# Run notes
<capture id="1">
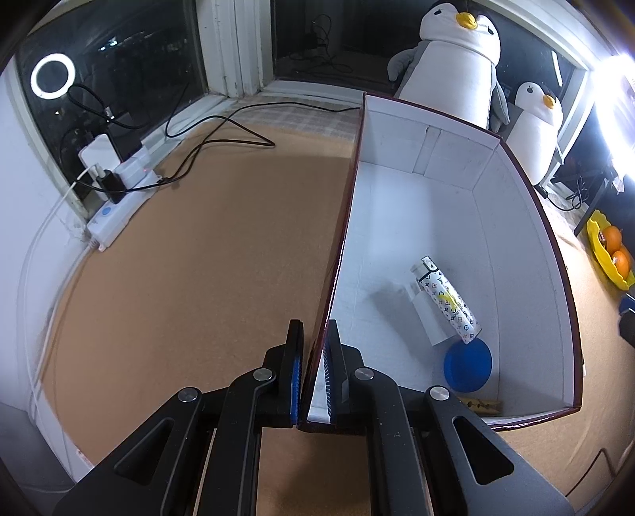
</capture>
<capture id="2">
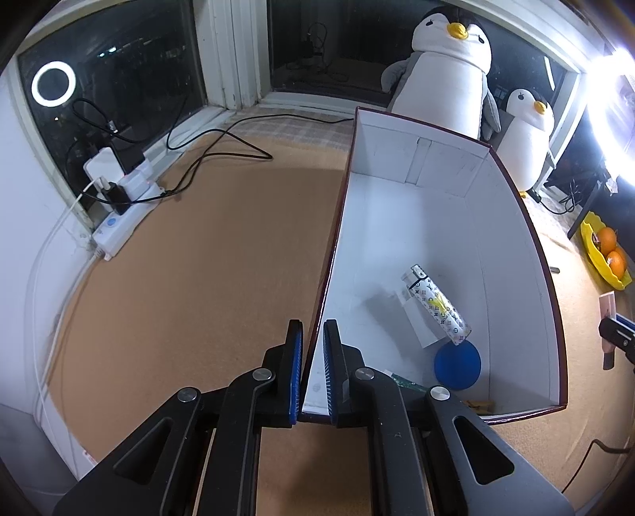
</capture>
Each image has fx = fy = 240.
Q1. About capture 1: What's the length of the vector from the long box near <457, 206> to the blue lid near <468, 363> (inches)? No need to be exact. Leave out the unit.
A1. 8

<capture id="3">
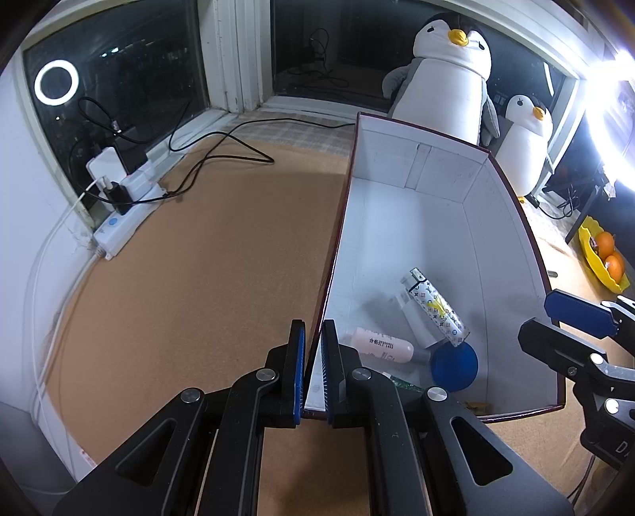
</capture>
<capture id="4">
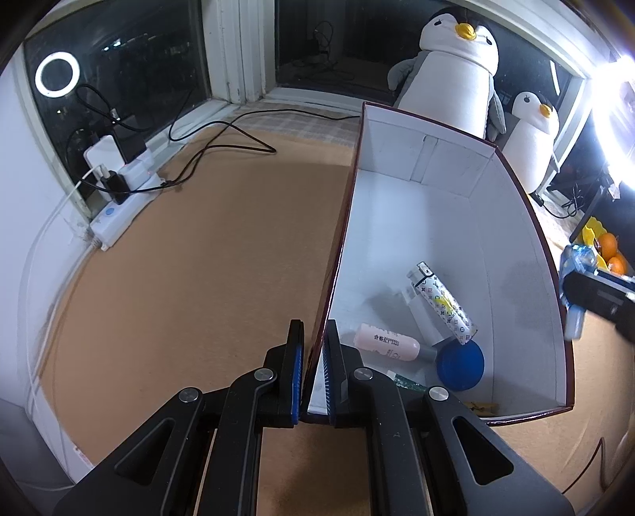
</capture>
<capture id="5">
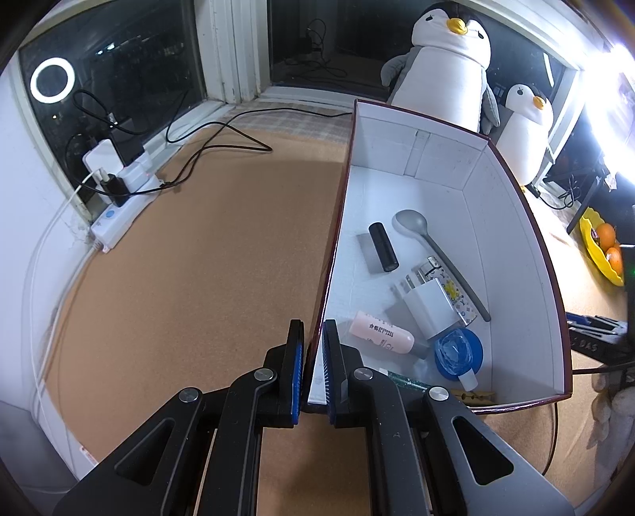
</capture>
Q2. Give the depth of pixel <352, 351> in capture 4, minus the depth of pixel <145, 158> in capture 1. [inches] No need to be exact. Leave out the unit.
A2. -7

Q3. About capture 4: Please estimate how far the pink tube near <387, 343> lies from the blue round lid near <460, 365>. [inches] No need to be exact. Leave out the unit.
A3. 3

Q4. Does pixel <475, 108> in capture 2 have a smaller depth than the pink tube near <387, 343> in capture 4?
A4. no

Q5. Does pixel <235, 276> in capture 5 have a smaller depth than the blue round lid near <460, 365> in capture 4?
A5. no

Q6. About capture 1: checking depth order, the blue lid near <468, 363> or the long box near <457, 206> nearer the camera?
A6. blue lid

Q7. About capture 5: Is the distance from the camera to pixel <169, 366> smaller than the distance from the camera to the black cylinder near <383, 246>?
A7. yes

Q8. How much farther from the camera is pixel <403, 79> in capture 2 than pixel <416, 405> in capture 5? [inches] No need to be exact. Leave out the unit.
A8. 9

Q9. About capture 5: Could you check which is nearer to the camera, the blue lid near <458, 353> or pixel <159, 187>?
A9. blue lid near <458, 353>

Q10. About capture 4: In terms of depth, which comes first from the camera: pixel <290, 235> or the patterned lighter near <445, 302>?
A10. patterned lighter near <445, 302>

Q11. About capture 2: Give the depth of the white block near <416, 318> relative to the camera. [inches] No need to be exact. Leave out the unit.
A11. 8

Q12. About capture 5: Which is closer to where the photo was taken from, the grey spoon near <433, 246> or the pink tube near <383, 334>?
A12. pink tube

